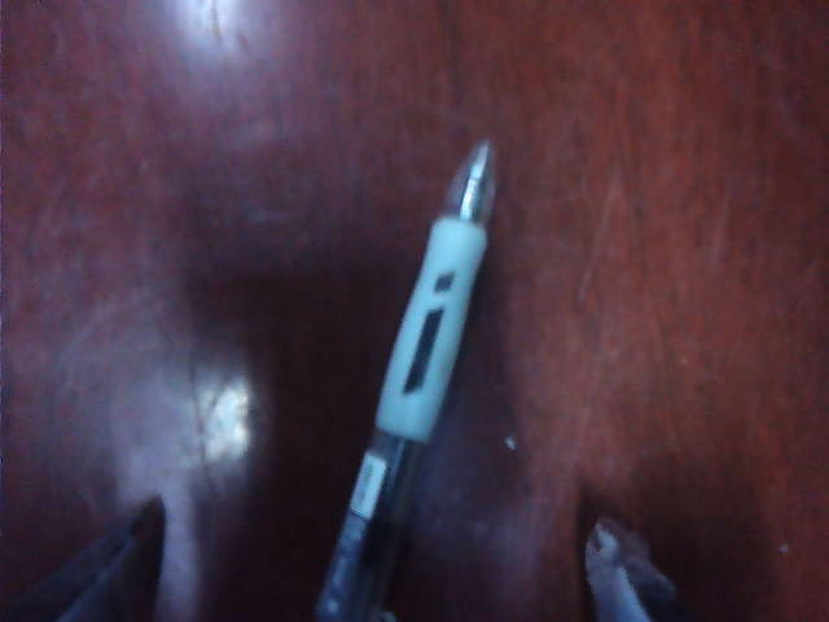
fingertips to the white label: right: 0 cm, up: 1 cm, forward: 1 cm
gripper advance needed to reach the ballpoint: 2 cm
